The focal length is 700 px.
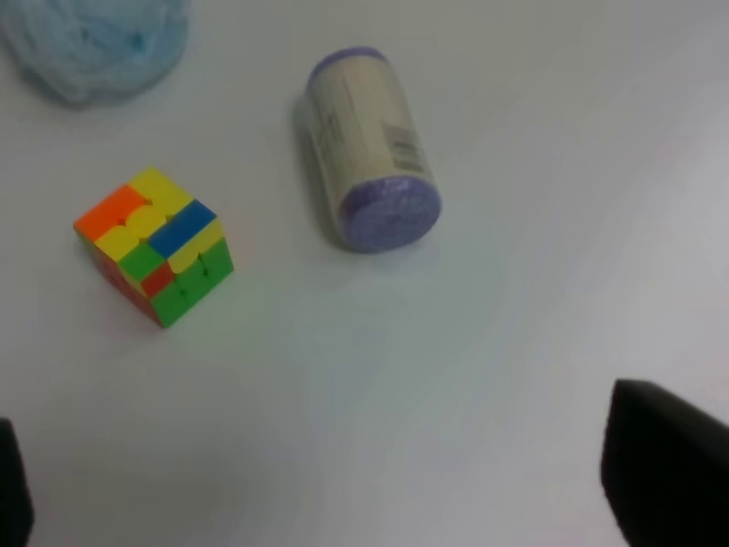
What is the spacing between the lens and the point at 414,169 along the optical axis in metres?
0.398

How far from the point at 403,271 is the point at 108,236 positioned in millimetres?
172

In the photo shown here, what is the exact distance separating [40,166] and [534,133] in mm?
338

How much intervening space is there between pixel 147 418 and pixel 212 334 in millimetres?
59

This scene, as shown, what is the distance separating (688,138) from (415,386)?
0.895 ft

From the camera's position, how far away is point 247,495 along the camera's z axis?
36.4 cm

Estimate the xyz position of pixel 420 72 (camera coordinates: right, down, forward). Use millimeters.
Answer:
(37, -161, 523)

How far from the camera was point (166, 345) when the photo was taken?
407mm

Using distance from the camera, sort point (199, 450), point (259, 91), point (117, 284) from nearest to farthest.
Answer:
point (199, 450)
point (117, 284)
point (259, 91)

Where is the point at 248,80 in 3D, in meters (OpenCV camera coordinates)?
(-0.090, -0.153, 0.516)

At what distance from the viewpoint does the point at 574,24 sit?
1.812 ft

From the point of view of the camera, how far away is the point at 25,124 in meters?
0.489

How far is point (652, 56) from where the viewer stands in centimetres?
53.5

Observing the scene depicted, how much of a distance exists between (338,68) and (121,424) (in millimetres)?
246

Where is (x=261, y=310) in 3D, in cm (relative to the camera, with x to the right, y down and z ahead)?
(-6.6, 1.3, 41.9)

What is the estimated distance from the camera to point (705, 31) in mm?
551

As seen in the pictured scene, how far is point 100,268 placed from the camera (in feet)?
1.365

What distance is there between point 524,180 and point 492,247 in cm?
6.1

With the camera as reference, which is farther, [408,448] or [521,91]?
[521,91]

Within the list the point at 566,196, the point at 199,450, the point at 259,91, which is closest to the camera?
the point at 199,450

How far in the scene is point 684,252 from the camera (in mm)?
445

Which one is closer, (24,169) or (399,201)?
(399,201)

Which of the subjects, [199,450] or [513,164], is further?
[513,164]
